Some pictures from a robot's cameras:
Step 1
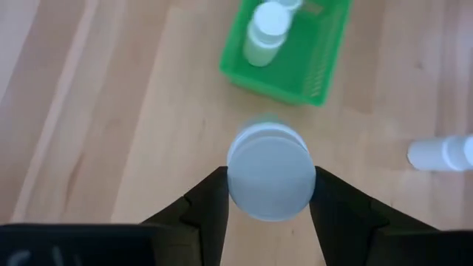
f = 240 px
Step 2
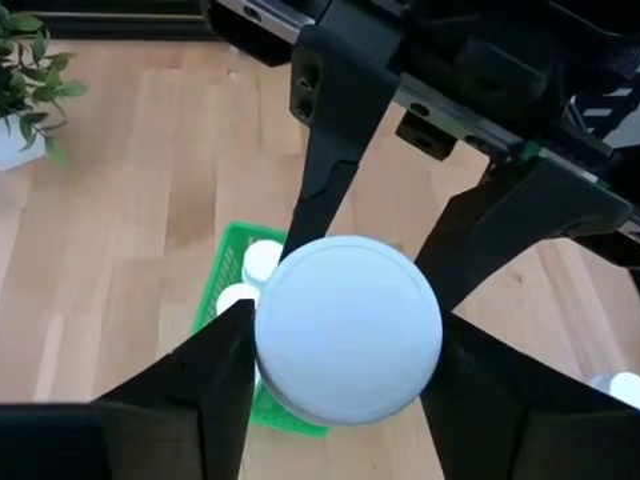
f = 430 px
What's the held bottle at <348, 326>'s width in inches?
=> Approx. 1.4 in
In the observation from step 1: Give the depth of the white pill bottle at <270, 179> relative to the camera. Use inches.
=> Approx. 3.6 in
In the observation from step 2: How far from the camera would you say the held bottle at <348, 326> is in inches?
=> Approx. 3.1 in
